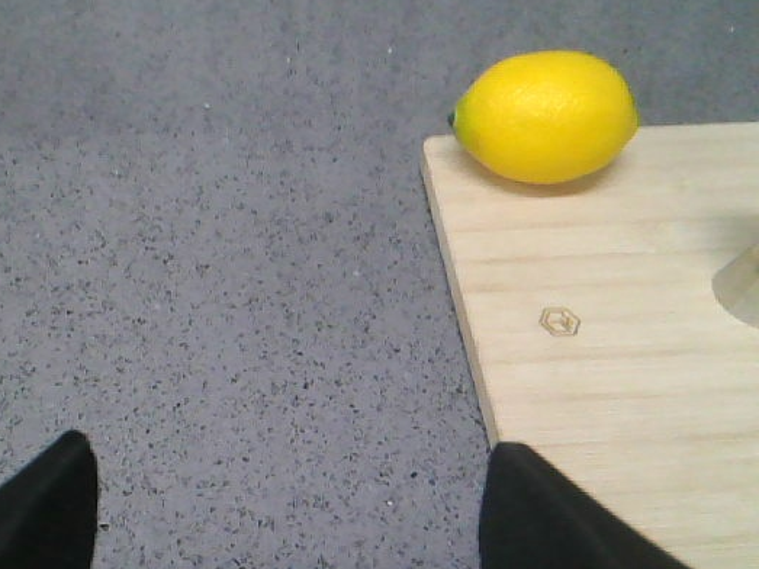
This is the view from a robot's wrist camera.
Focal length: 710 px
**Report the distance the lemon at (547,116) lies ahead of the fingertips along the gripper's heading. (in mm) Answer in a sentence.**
The remaining forward travel before the fingers are even with the lemon at (547,116) is 244 millimetres.

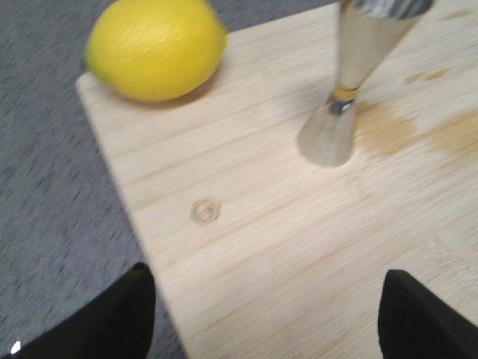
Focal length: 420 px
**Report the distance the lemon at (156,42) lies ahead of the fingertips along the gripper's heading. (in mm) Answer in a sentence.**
The remaining forward travel before the fingers are even with the lemon at (156,42) is 164 millimetres.

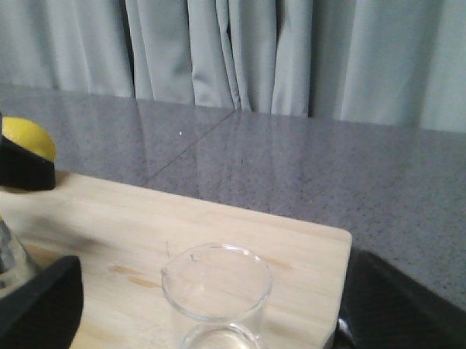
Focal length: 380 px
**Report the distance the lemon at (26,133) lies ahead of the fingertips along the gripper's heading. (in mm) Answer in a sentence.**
The remaining forward travel before the fingers are even with the lemon at (26,133) is 243 millimetres.

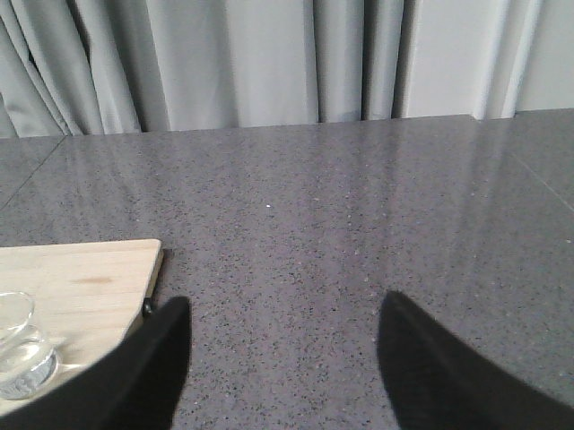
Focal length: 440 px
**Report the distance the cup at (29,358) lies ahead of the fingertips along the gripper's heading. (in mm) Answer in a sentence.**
The remaining forward travel before the fingers are even with the cup at (29,358) is 148 millimetres.

